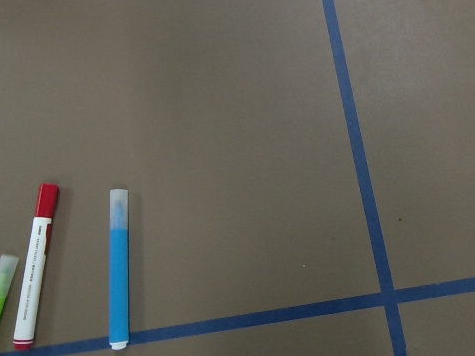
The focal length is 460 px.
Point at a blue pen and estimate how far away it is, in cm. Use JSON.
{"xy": [118, 197], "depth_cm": 41.3}
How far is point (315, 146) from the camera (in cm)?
39.5
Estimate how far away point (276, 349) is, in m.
0.365
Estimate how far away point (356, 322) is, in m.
0.358
